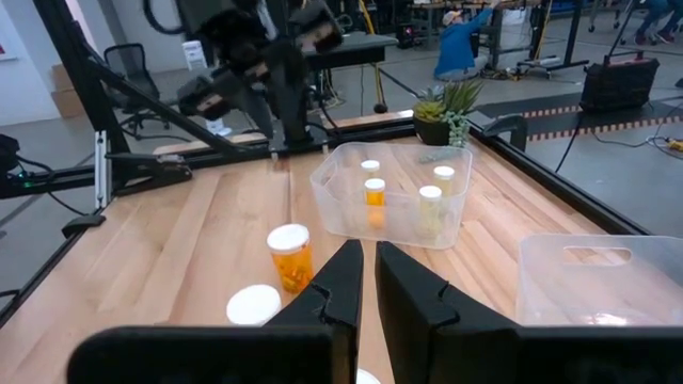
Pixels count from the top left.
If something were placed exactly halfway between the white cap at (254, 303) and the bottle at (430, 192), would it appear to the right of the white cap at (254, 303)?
yes
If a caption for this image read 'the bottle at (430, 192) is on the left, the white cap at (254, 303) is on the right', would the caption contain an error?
yes
